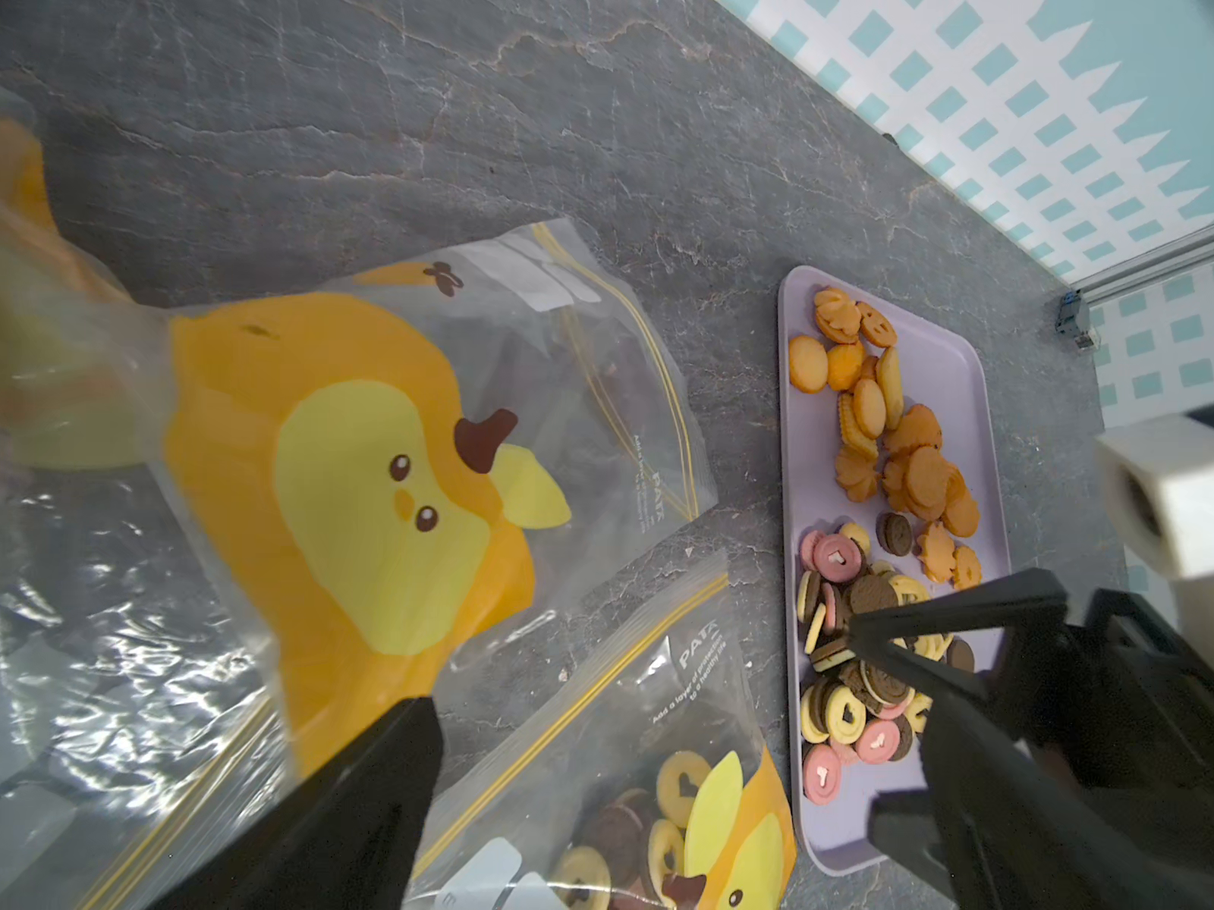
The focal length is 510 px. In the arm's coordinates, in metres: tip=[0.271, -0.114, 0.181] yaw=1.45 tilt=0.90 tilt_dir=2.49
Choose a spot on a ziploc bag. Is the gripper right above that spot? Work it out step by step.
Ziploc bag: pixel (625, 804)
Going straight down, the gripper lands at: (474, 649)
Offset right in the picture ≈ 0.062 m
Offset up in the picture ≈ -0.060 m
Picture right, in the arm's axes = (cos(yaw), sin(yaw)) = (cos(1.45), sin(1.45)) = (0.121, 0.993)
Picture up, in the arm's axes = (-sin(yaw), cos(yaw)) = (-0.993, 0.121)
Move = offset right × picture right + offset up × picture up = 0.062 × (0.121, 0.993) + (-0.060) × (-0.993, 0.121) = (0.067, 0.054) m
Goal = tip + move = (0.271, -0.114) + (0.067, 0.054) = (0.338, -0.060) m
Distance to move = √(0.067² + 0.054²) = 0.086 m
Lined up (within 0.02 m)? 0.086 ≥ 0.02, so no
